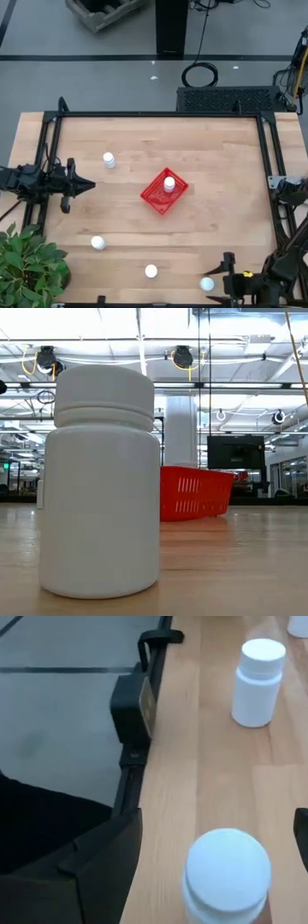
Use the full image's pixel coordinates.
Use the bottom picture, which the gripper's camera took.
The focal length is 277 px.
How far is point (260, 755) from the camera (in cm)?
24.1
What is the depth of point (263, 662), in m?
0.219
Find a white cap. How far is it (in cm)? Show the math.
Position in the image: (227, 879)
Opposite edges: (186, 870), (270, 870)
Span in pixels = 270 - 186 = 84 px
Real span ~ 3.6 cm
Depth = focal length * real span / span in pixels = 277 * 3.6 / 84 = 11.9 cm
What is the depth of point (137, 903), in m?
0.171
